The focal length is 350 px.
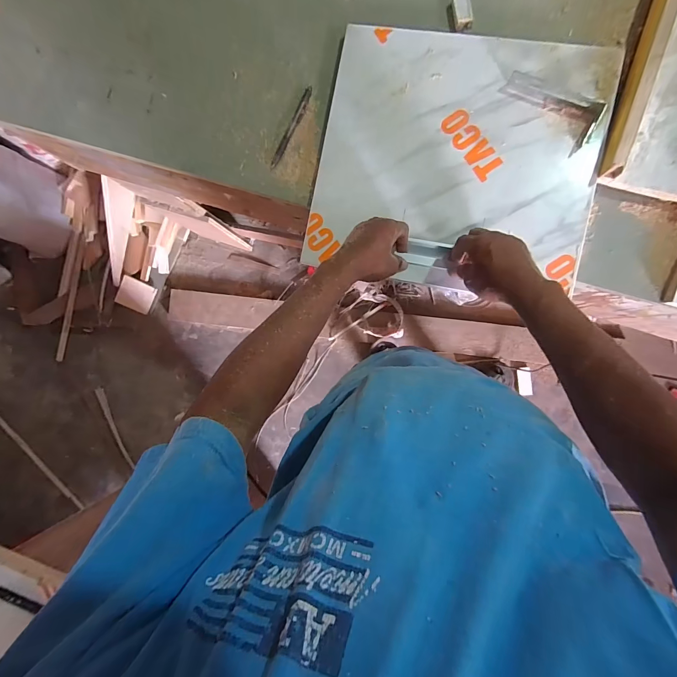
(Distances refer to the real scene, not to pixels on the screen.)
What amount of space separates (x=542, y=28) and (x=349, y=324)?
992mm

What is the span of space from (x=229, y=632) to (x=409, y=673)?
81 millimetres

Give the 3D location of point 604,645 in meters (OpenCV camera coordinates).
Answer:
(0.124, 0.143, 0.162)

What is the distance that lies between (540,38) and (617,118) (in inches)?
7.12

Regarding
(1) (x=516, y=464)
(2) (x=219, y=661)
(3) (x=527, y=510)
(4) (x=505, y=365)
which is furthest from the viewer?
(4) (x=505, y=365)

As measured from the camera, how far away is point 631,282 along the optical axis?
53.1cm

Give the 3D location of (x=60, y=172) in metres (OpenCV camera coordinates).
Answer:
(-1.132, -0.674, 1.417)

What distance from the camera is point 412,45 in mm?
548

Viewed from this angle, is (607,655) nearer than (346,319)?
Yes

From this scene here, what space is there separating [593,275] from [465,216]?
0.757 ft

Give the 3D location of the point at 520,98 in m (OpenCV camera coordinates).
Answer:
(0.276, -0.362, 0.526)

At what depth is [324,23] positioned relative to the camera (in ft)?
1.915

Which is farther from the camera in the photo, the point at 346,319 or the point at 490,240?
the point at 346,319

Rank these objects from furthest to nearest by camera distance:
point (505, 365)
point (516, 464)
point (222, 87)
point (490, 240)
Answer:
1. point (505, 365)
2. point (222, 87)
3. point (490, 240)
4. point (516, 464)

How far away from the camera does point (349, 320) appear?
139.0 cm

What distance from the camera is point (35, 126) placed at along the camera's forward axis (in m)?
0.688

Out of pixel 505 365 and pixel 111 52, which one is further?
pixel 505 365

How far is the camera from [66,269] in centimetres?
152.1

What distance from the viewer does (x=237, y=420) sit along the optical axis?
344 mm

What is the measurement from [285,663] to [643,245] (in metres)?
0.664

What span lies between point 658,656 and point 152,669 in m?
0.225

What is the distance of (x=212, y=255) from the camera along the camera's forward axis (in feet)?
4.929

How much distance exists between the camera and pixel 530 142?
1.715ft
